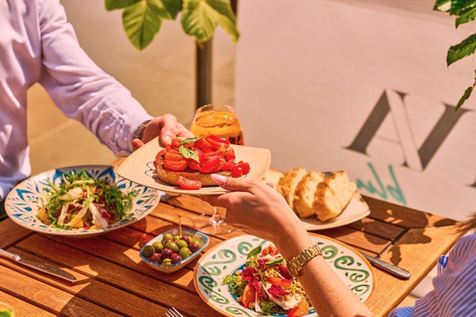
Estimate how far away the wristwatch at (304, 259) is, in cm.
131.8
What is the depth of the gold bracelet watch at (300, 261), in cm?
131.8
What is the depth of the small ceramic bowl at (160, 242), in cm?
149.8
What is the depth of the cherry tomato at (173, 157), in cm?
135.7
